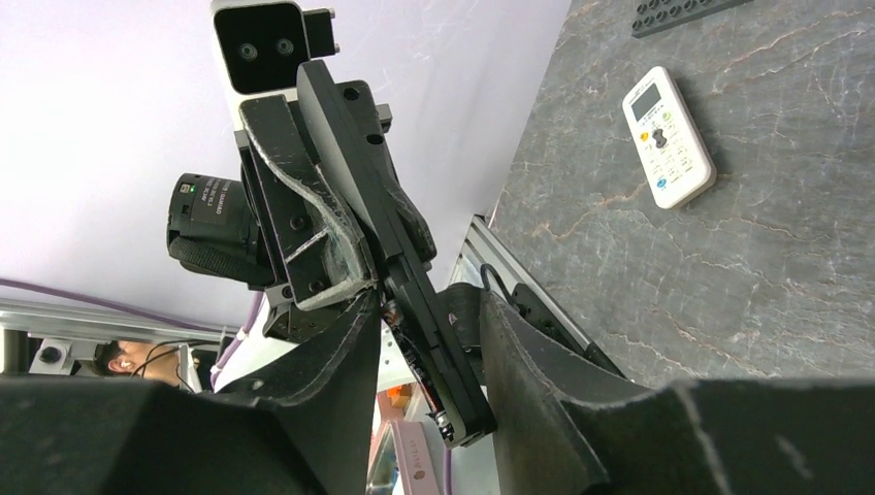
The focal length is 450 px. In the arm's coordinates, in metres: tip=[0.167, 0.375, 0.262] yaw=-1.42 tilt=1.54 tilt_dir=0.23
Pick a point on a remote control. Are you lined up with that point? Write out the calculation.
Remote control: pixel (679, 167)
Spot straight below the gripper: (431, 300)
Gap right in the image ≈ -0.033 m (measured parallel to the ground, though from here the point appears right of the landing spot)
Gap up in the image ≈ 0.178 m
Image right, in the arm's axes = (cos(yaw), sin(yaw)) = (cos(-1.42), sin(-1.42)) = (0.150, -0.989)
Image up, in the arm's axes = (-sin(yaw), cos(yaw)) = (0.989, 0.150)
Move = gap right × image right + gap up × image up = -0.033 × (0.150, -0.989) + 0.178 × (0.989, 0.150) = (0.171, 0.059) m
New position = tip + move = (0.167, 0.375) + (0.171, 0.059) = (0.338, 0.434) m
Distance to move = √(0.171² + 0.059²) = 0.181 m
Lined up (within 0.02 m)? 0.181 ≥ 0.02, so no
